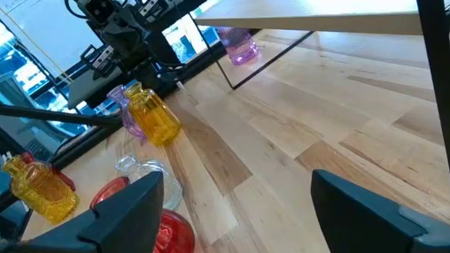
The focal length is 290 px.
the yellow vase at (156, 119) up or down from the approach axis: down
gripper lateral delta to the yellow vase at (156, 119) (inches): left by 4.3
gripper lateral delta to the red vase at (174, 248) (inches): left by 1.8
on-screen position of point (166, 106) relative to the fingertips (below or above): above
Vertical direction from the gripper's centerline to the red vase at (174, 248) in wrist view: down
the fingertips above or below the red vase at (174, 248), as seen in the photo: above
